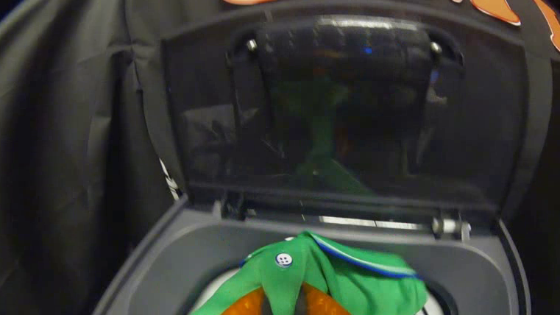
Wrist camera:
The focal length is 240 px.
Which is closest to the camera between pixel (332,195) and pixel (346,110)?
1) pixel (332,195)
2) pixel (346,110)
Answer: 2
Nearer to camera: pixel (327,104), or pixel (319,41)?
1) pixel (319,41)
2) pixel (327,104)
Answer: 1
What distance separates the grey top-loading washing machine at (152,292) from the camera?
1) 17.8 cm
2) 26.5 cm
3) 12.0 cm
Answer: 1
Which has the larger distance to the camera, pixel (476,177) or pixel (94,204)?
1) pixel (476,177)
2) pixel (94,204)
Answer: 2
Quick one: depth of pixel (338,126)?
1) 21.7 cm
2) 13.1 cm
3) 36.0 cm
4) 59.7 cm
Answer: 1
Distance between pixel (332,195) and the grey top-loading washing machine at (152,292) please
1) 108.2 cm
2) 10.5 cm
3) 49.8 cm
4) 22.9 cm
Answer: 4
